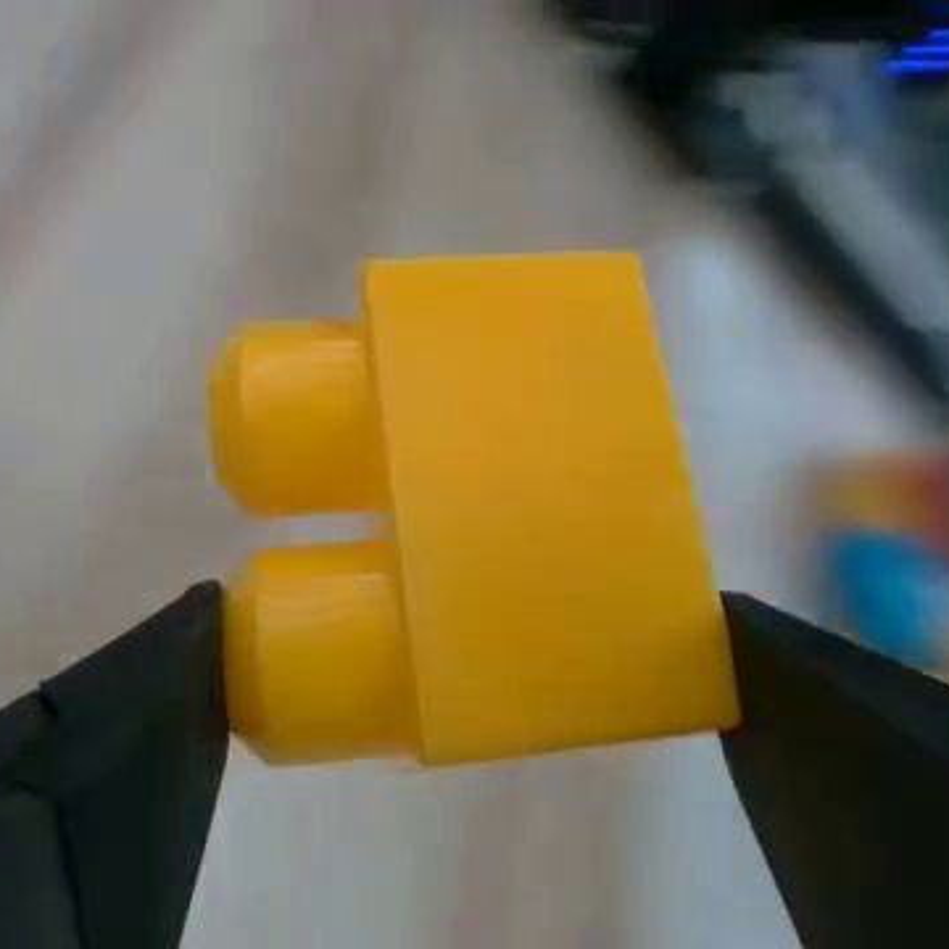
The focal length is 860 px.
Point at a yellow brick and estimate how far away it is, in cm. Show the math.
Pixel: (473, 502)
Edges: (450, 259), (487, 761)
Size in the image = sqrt((487 - 450)**2 + (761 - 259)**2) = 503 px
True size ~ 6.2 cm
Depth = focal length * true size / size in the image = 860 * 6.2 / 503 = 10.6 cm
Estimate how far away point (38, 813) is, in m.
0.057
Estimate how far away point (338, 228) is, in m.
0.283
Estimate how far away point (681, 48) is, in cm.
43.2
